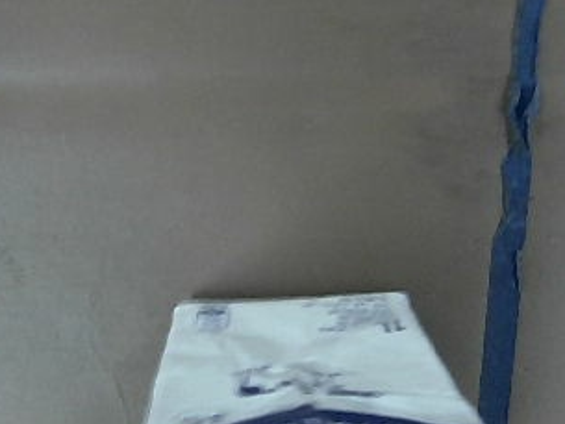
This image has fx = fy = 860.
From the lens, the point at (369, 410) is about 167 mm away.
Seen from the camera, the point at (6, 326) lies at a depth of 285 mm.
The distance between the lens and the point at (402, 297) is 277 mm.
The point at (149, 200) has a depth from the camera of 278 mm.
